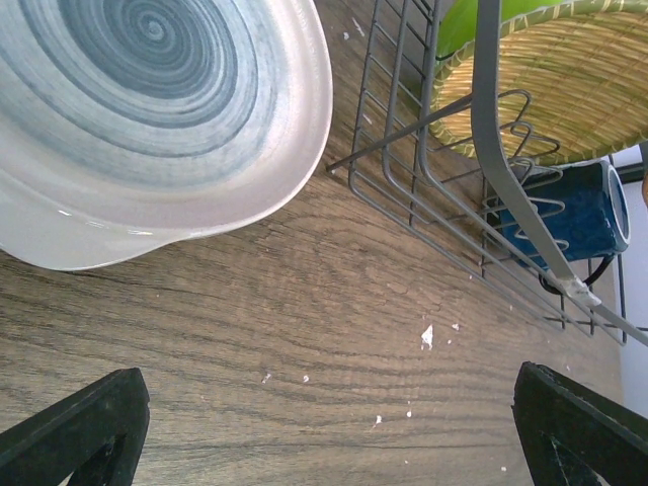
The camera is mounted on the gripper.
From the camera's viewpoint, the closer of the point at [423, 356] and the point at [268, 232] is the point at [268, 232].
Along the camera's viewing axis, the point at [385, 320] is 269mm out.
The point at [627, 193] is at a depth of 823mm.
The point at [303, 447] lies at roughly 209mm from the camera.
